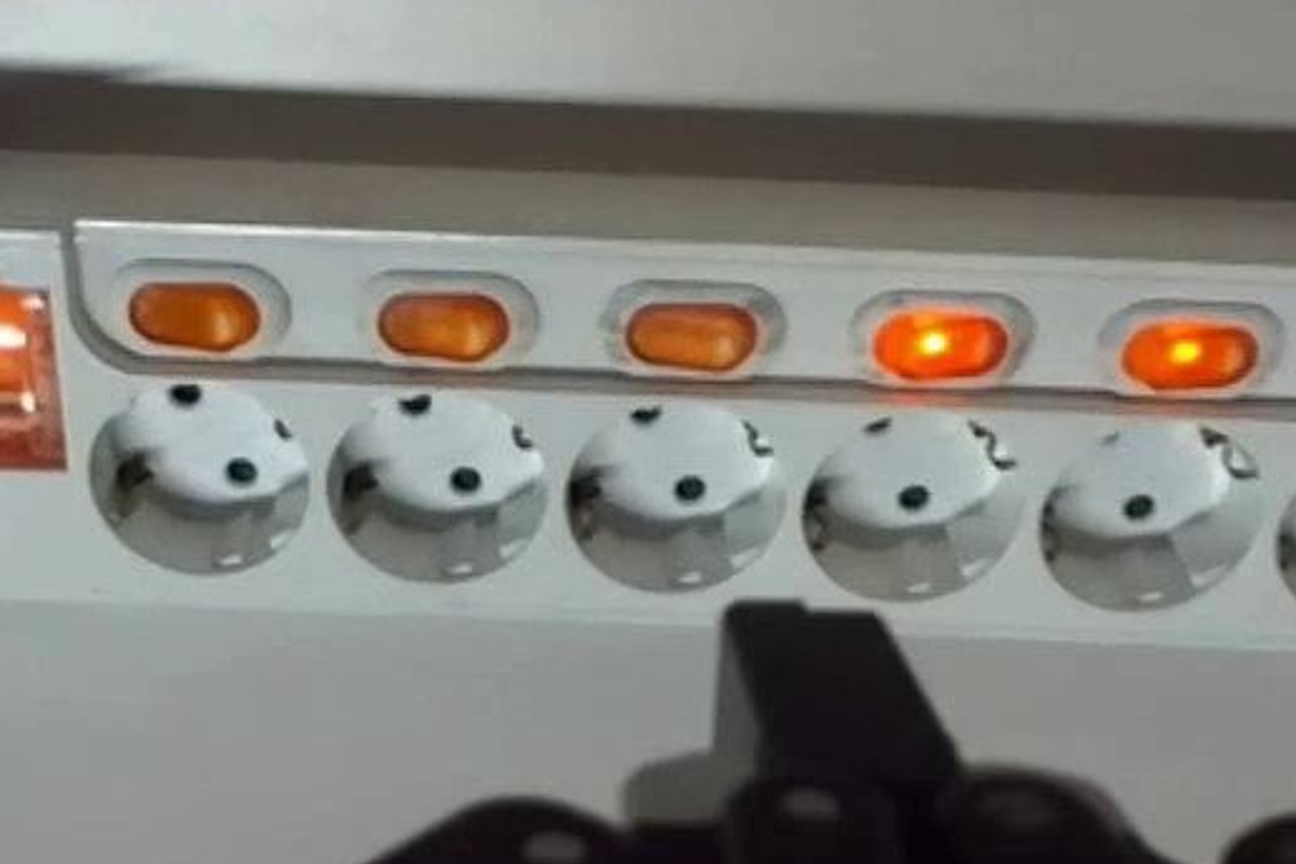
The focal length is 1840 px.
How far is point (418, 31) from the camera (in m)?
0.321
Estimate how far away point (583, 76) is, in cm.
32.5
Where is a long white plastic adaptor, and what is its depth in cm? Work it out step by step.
Position in the image: (817, 327)
Edge pixels: (668, 621), (685, 182)
Apparent span = sqrt((685 - 668)**2 + (621 - 182)**2) = 439 px
Physical span ~ 8.0 cm
Distance = focal length * physical span / apparent span = 1840 * 8.0 / 439 = 33.5 cm
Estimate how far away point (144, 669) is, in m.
0.396
